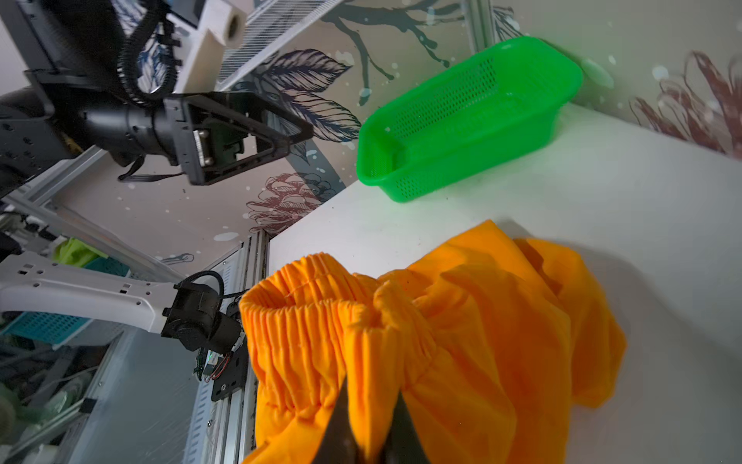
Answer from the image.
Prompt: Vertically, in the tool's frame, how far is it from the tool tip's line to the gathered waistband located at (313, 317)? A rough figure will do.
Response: 10 mm up

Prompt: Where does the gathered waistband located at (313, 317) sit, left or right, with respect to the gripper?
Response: left

